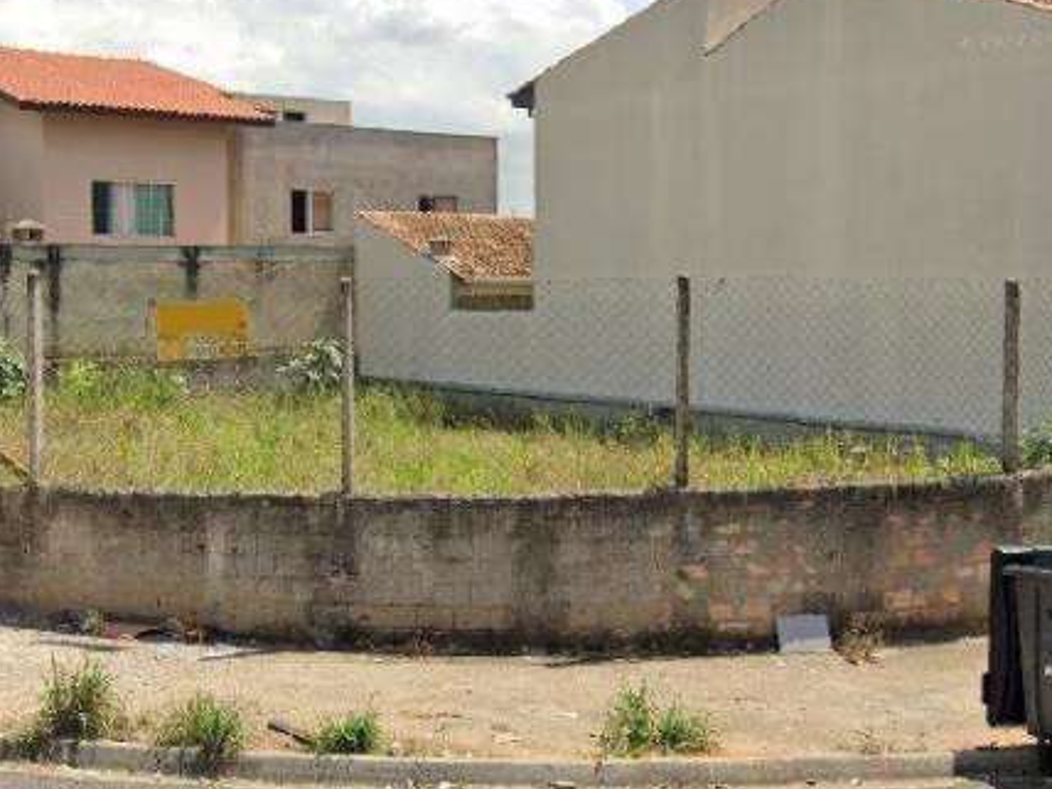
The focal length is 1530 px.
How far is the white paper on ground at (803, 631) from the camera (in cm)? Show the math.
Opposite edges: (775, 633), (831, 633)
Real span ≈ 30.5 cm
Span in the image = 831 - 775 = 56 px
Depth = focal length * real span / span in the image = 1530 * 30.5 / 56 = 833.3 cm
